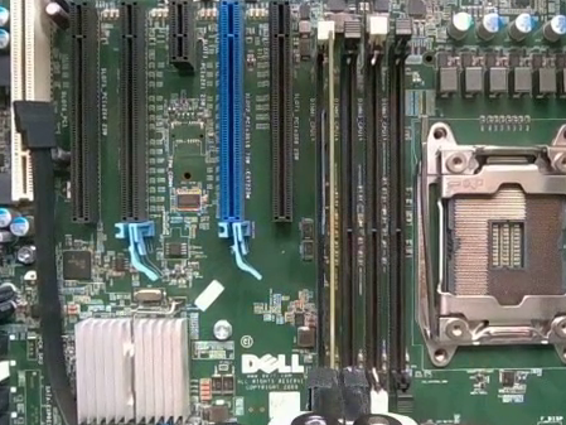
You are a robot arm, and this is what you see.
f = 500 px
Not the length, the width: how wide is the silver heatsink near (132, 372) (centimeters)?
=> Something like 4.5 centimeters.
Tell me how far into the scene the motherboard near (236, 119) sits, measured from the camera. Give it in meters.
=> Approximately 0.199 meters.
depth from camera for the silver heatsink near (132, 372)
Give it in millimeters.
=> The silver heatsink near (132, 372) sits about 203 millimeters away.
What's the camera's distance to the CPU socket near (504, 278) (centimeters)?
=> Close to 21.0 centimeters.
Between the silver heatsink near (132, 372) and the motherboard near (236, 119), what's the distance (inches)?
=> Just about 4.4 inches.
